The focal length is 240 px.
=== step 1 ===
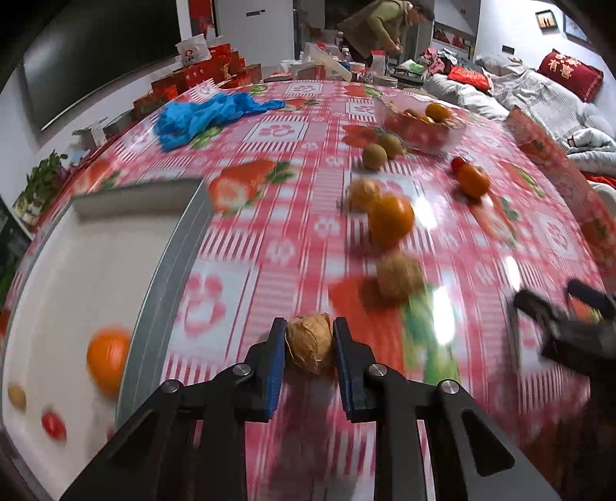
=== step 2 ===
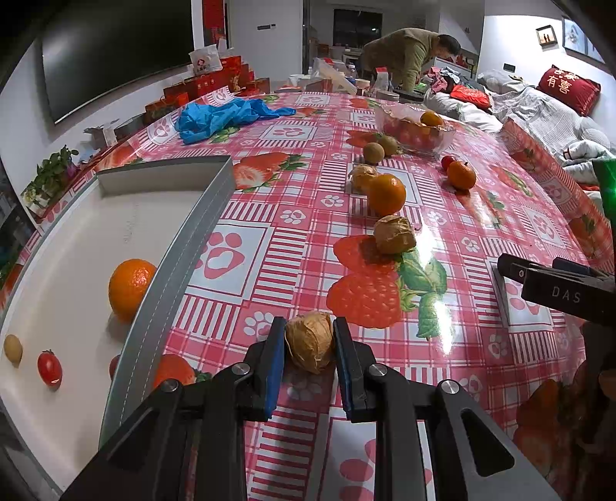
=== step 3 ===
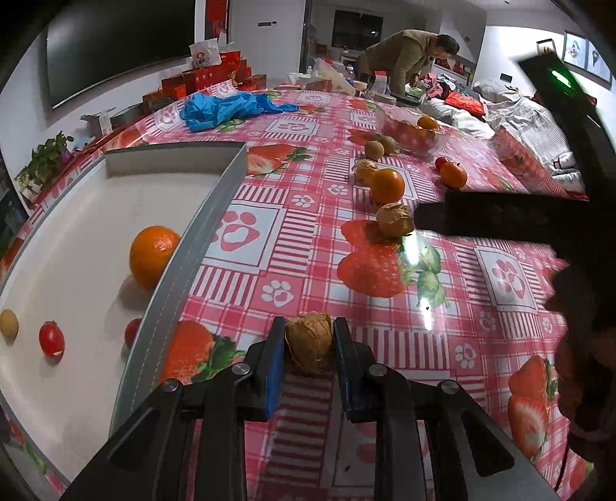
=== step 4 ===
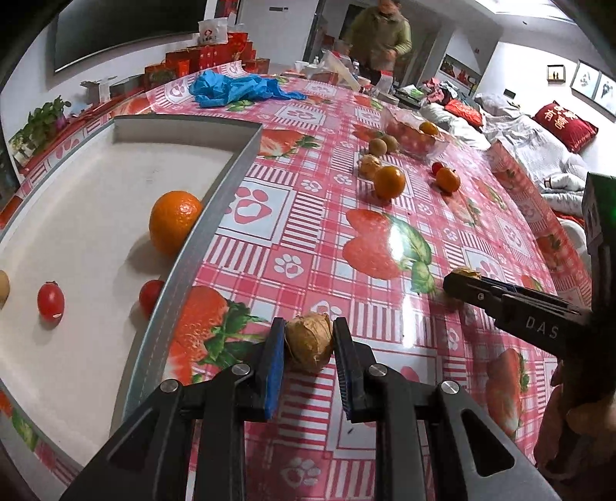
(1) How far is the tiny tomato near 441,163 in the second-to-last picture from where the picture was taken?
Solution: 277 millimetres
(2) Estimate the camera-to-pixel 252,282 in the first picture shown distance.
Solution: 149 millimetres
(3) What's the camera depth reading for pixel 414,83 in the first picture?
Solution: 535 millimetres
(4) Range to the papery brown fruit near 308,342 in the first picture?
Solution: 104 millimetres
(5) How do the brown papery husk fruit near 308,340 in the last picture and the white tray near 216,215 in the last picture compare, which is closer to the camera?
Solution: the brown papery husk fruit
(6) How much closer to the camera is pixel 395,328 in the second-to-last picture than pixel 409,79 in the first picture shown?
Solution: 404 millimetres
